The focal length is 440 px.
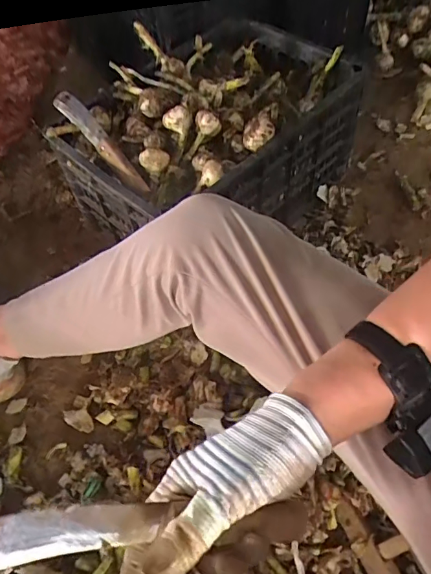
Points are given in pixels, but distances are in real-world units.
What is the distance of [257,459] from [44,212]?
76.6 cm

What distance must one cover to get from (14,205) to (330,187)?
2.091 ft

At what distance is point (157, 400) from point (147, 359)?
70mm

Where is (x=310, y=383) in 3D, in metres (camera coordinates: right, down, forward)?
(0.065, 0.066, 0.304)

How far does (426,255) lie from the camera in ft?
2.74

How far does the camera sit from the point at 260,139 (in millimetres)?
618

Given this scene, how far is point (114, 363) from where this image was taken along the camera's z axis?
0.69m

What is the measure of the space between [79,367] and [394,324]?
52.3 cm

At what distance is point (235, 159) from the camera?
676 mm

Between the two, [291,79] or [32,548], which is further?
[291,79]

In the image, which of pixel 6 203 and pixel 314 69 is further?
pixel 6 203

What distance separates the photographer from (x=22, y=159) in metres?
1.00

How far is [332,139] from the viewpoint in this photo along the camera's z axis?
2.656 feet

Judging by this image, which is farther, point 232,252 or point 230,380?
point 230,380

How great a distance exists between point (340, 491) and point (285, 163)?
0.48m

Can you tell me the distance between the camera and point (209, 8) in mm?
788

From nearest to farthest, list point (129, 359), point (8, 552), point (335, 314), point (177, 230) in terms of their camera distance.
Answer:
point (8, 552), point (335, 314), point (177, 230), point (129, 359)

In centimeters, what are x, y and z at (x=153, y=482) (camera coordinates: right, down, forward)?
(-8.0, 25.1, 57.1)

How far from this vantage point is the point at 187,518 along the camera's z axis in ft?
0.84

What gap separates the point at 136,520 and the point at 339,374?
0.16 meters

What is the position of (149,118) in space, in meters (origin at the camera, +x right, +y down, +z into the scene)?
(-0.100, -0.255, 0.674)

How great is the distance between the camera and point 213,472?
0.28m

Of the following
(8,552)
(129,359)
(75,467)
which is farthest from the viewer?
(129,359)
